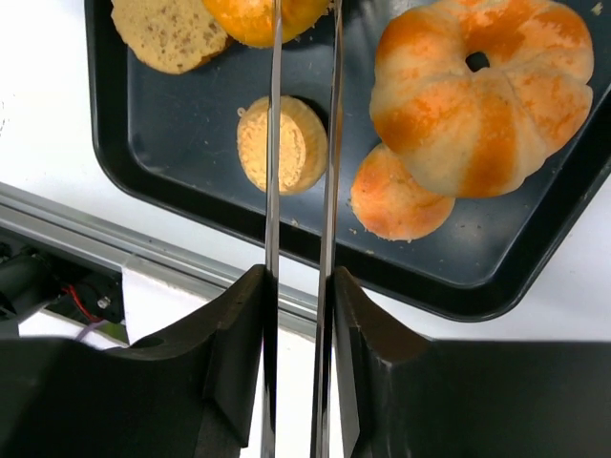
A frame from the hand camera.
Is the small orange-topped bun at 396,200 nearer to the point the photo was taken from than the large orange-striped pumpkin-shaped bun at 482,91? No
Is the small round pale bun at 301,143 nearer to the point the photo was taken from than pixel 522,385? No
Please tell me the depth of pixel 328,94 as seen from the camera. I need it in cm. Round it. 25 cm
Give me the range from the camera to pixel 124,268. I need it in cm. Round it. 37 cm
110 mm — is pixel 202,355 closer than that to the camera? Yes
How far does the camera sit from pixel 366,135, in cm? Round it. 25 cm
